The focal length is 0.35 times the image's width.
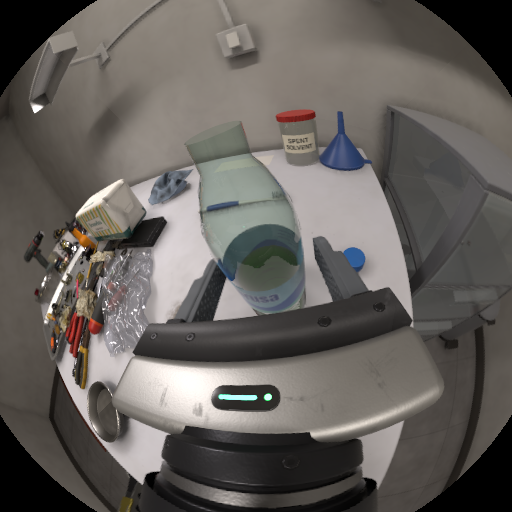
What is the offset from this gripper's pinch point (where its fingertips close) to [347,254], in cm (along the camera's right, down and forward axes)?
(10.4, -0.3, 5.3)

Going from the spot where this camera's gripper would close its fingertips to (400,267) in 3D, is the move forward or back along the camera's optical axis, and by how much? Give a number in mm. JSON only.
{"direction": "forward", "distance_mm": 33}

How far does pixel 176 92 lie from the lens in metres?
0.373

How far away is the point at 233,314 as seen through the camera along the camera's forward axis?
215 mm

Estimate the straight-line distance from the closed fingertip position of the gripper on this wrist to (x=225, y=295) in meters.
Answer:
0.108

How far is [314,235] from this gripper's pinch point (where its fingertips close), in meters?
0.131

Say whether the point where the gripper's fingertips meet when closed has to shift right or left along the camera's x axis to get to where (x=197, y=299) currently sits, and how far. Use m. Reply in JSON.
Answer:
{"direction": "left", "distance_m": 0.046}

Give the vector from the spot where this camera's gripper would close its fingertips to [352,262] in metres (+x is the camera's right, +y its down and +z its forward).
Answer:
(0.106, 0.006, 0.045)

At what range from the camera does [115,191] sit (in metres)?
0.297

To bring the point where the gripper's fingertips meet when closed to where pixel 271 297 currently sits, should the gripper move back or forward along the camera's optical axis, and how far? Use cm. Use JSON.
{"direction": "back", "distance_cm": 3.7}

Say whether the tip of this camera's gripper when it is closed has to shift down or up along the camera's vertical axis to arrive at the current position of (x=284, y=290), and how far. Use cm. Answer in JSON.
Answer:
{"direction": "down", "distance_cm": 2.1}

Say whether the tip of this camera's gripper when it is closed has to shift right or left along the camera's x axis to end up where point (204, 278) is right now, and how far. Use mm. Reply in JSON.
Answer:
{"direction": "left", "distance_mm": 47}

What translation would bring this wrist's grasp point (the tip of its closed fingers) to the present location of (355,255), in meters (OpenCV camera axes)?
(0.113, -0.002, 0.049)

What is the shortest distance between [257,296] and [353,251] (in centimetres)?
15.5

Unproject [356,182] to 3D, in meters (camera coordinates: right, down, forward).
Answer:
(0.201, -0.147, 0.304)

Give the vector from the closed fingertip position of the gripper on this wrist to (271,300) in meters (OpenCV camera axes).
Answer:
(0.001, 0.028, -0.033)

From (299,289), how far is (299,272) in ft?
0.070

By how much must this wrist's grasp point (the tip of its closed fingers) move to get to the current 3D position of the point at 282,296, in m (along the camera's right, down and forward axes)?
(0.008, 0.026, -0.034)

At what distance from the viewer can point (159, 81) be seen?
1.092ft
